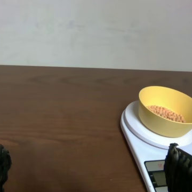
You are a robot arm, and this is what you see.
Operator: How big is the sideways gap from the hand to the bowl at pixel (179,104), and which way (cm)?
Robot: 19.1 cm right to line up with the bowl at pixel (179,104).
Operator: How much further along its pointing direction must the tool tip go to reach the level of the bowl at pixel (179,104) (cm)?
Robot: Roughly 25.0 cm.
